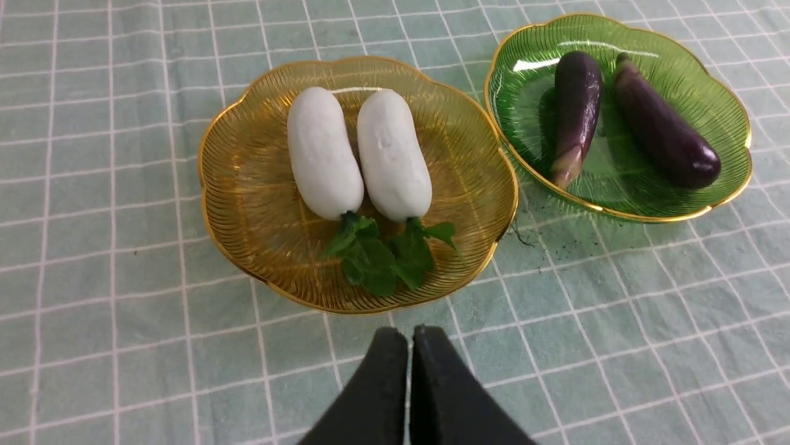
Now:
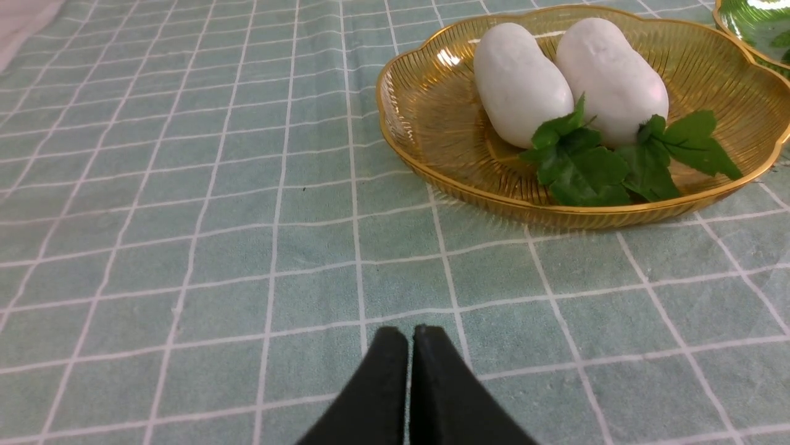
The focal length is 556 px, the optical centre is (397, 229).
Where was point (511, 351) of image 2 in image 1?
[303, 412]
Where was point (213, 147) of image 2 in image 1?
[38, 195]
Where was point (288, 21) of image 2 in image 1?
[101, 7]
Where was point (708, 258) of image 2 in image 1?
[442, 323]
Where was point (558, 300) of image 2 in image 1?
[339, 365]
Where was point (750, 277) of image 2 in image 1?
[464, 339]
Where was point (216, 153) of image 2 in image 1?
[43, 204]
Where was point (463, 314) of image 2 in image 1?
[271, 381]
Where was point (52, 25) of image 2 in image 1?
out of view
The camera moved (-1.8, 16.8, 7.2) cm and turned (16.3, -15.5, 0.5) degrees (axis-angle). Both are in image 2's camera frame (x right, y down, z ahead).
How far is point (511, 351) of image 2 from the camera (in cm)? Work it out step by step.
In image 1: (303, 412)
Lens distortion: small
Corrected for the turn = (303, 412) rotated by (-16.3, 15.5, -0.5) degrees = (455, 609)
Shift in y = 609 - 351 = 258 px
Pixels from centre = 609 - 229 = 380 px
Depth = (focal length * move down - pixels from centre * move ahead) / shift = (556 * 16.8 - 380 * 7.2) / 258 = (9340.8 - 2736) / 258 = 6604.8 / 258 = 25.6 cm
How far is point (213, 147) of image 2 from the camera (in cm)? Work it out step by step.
In image 1: (38, 195)
Lens distortion: small
Corrected for the turn = (38, 195) rotated by (-16.3, 15.5, -0.5) degrees = (219, 353)
Shift in y = 353 - 147 = 206 px
Pixels from centre = 353 - 229 = 124 px
Depth = (focal length * move down - pixels from centre * move ahead) / shift = (556 * 16.8 - 124 * 7.2) / 206 = (9340.8 - 892.8) / 206 = 8448 / 206 = 41.0 cm
